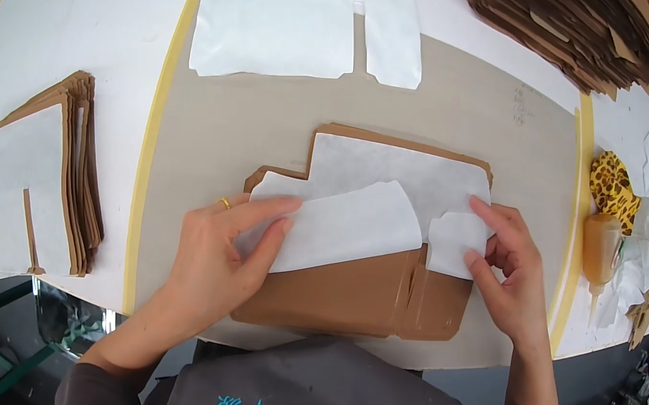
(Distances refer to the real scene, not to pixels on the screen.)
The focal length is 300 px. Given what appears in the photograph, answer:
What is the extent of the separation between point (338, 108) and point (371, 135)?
40mm

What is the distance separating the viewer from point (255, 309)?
0.261 meters

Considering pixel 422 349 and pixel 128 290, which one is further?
pixel 422 349

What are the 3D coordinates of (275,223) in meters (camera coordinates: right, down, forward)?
(-0.038, 0.016, 0.226)

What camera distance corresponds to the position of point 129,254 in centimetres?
25.0

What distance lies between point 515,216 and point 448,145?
99 millimetres

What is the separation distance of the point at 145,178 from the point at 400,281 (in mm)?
270

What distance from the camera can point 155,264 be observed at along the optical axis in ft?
0.833

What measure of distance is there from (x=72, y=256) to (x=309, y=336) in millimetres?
257

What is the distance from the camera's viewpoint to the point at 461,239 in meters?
0.263

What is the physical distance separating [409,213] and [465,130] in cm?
12.5

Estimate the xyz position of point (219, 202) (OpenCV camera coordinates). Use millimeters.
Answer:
(-78, -1, 212)

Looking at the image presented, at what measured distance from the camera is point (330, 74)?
26.6 cm

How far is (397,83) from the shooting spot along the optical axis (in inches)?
10.75

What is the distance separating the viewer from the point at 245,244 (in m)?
0.226

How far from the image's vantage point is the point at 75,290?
240mm

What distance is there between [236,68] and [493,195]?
291 millimetres

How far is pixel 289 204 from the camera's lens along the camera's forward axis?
9.23 inches

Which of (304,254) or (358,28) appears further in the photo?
(358,28)

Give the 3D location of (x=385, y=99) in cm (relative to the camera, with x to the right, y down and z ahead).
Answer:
(6.1, -10.1, 27.5)

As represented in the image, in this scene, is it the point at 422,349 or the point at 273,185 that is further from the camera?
the point at 422,349
